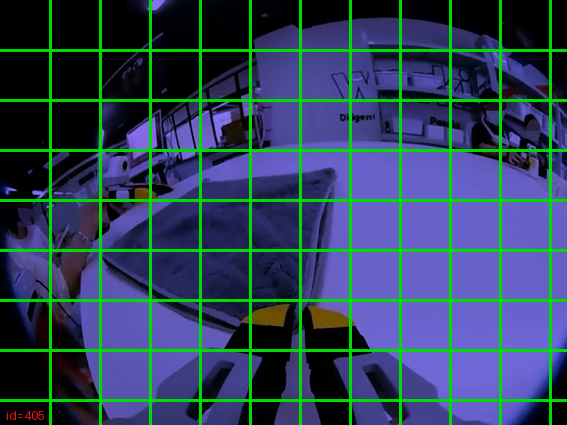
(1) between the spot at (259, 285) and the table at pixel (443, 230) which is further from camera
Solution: the table at pixel (443, 230)
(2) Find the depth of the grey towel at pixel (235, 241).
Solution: 194 millimeters
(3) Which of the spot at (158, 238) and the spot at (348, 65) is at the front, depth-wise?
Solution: the spot at (158, 238)
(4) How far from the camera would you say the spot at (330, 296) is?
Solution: 134 millimeters
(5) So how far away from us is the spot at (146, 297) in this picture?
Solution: 146 millimeters
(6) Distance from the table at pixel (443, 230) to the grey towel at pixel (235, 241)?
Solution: 240 millimeters
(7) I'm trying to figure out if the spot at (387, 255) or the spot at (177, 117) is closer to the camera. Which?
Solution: the spot at (387, 255)
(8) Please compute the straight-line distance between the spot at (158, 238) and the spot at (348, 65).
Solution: 2829 millimeters
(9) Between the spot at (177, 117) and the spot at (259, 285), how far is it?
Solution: 6072 millimeters
